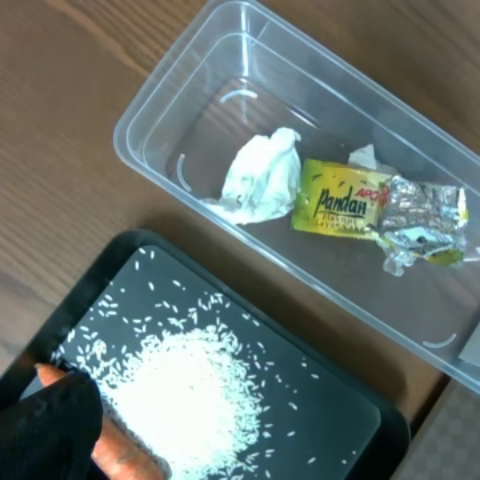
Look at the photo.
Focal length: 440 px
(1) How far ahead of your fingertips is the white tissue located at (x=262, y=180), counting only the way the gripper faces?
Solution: About 9.5in.
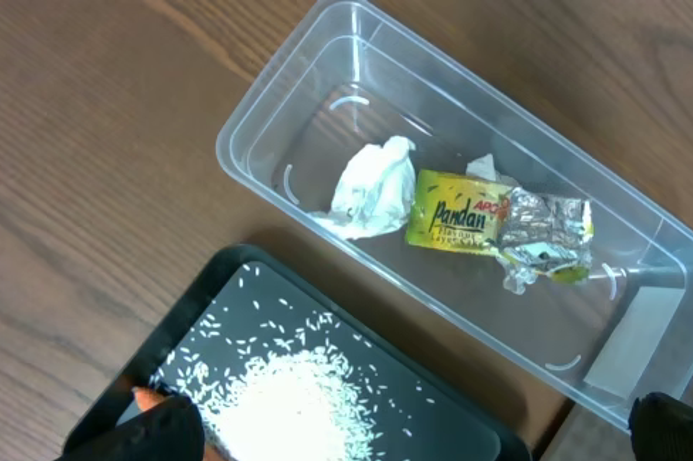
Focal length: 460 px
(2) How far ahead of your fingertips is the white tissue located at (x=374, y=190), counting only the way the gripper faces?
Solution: About 9.5in.
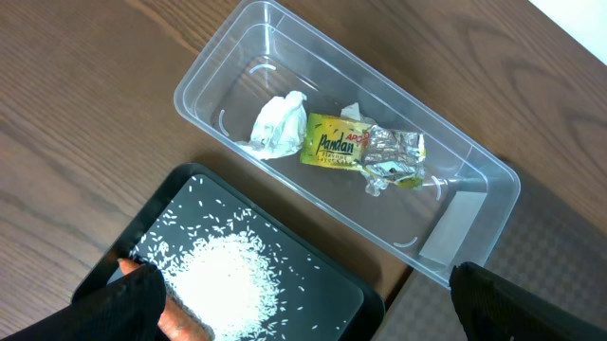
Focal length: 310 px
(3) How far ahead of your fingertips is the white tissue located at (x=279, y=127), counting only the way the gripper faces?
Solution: About 9.5in.
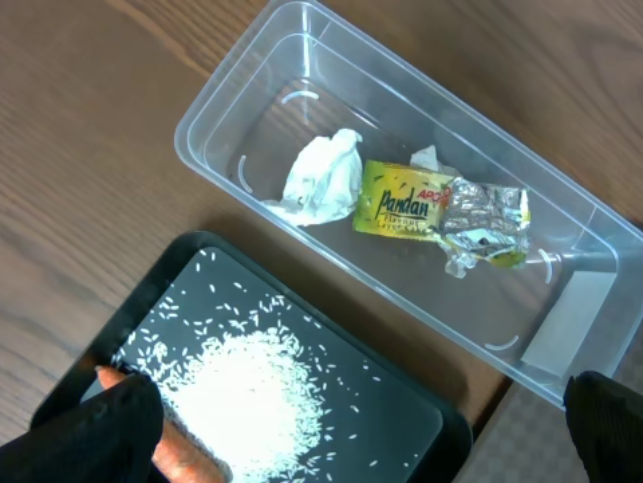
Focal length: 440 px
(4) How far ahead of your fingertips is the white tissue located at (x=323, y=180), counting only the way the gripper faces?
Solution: About 9.5in.
